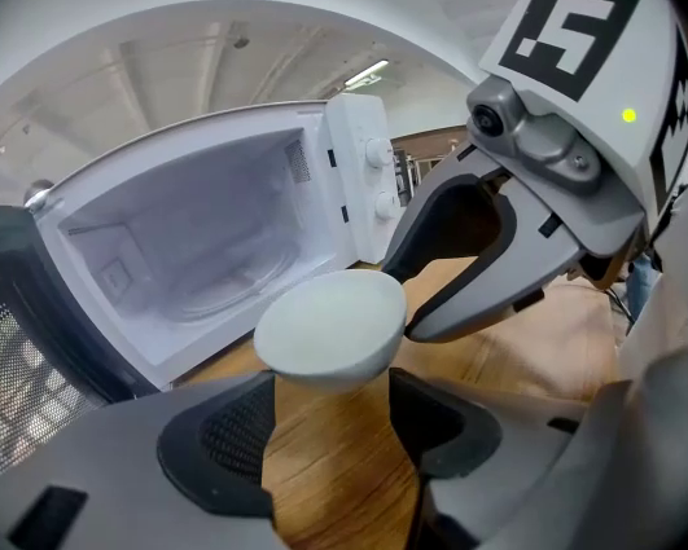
How far does the surface at <401, 366> lie from the point of view of this shot? Answer: Roughly 16.8 cm from the viewpoint.
Of the surface at <336, 224> and the surface at <240, 344>, which one is farther from the camera? Answer: The surface at <336, 224>, it's more distant.
What distance is there between the surface at <240, 344> and the surface at <336, 224>? Answer: About 21.1 cm, straight-line.
